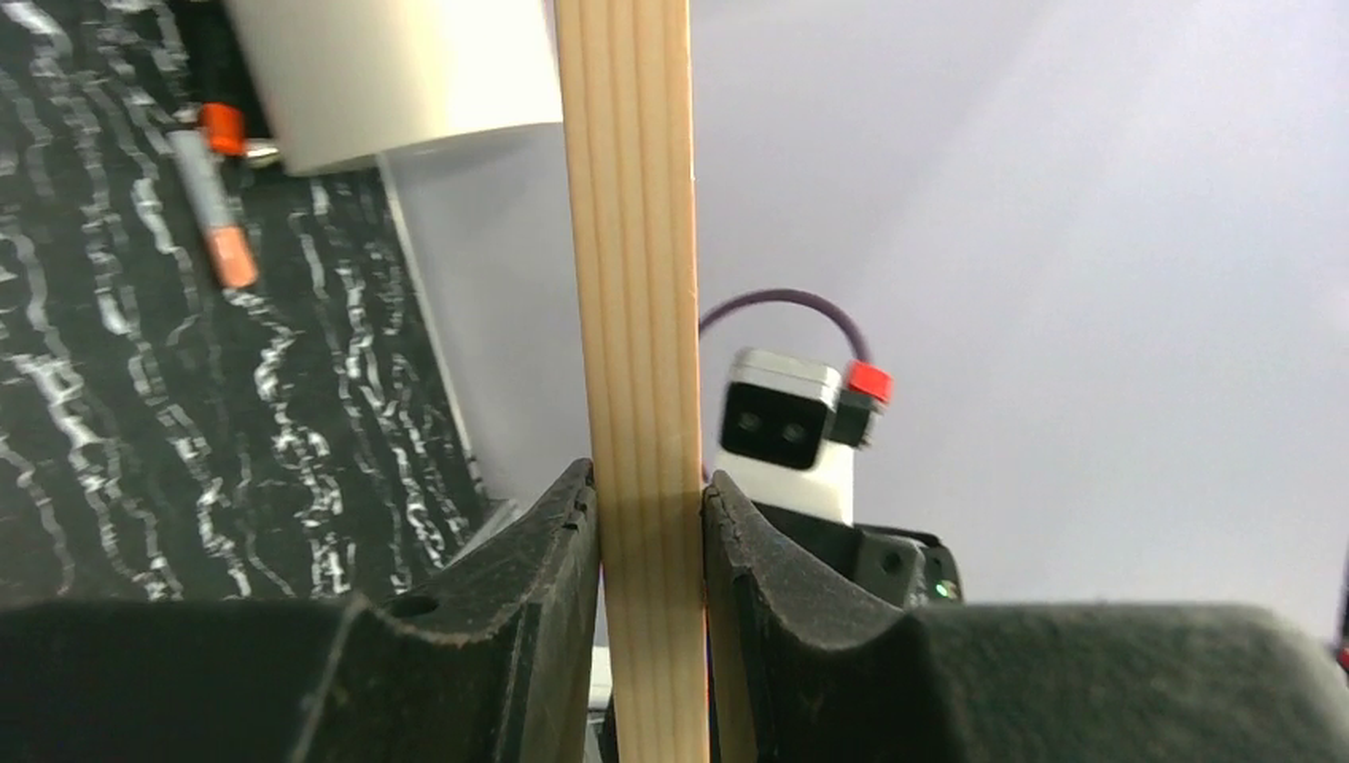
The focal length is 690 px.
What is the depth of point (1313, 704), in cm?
3.1
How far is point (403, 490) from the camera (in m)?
0.719
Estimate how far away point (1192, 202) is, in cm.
62.0
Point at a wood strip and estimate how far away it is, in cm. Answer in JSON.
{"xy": [621, 35], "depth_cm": 10.6}
